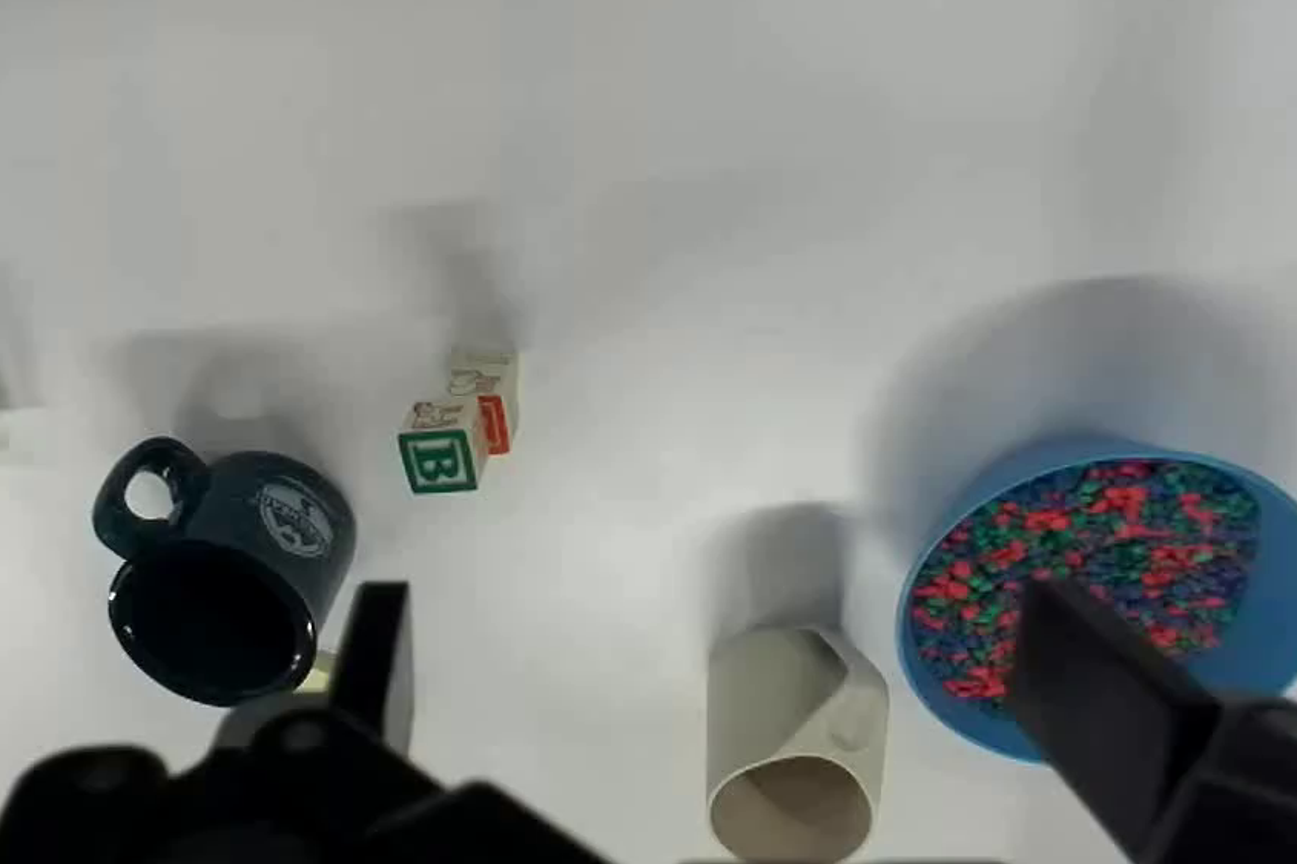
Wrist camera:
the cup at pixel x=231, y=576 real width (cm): 12.5
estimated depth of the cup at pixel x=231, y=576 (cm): 57.2
